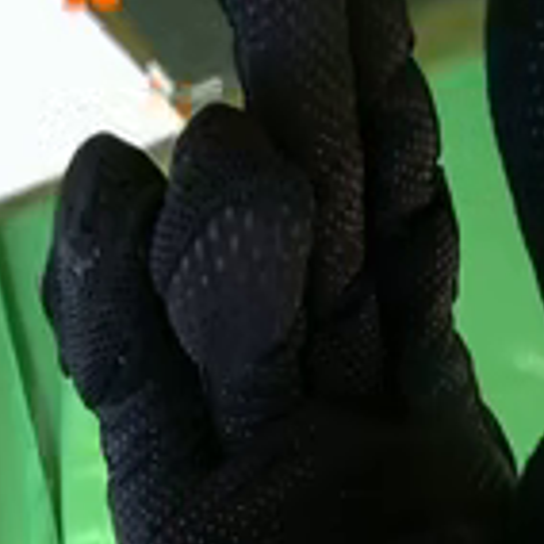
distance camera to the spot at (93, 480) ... 88.8 cm
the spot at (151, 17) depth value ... 24.4 cm
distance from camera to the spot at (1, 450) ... 89.4 cm
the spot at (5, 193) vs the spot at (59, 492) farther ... the spot at (59, 492)
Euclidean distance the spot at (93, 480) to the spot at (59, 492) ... 7.3 cm
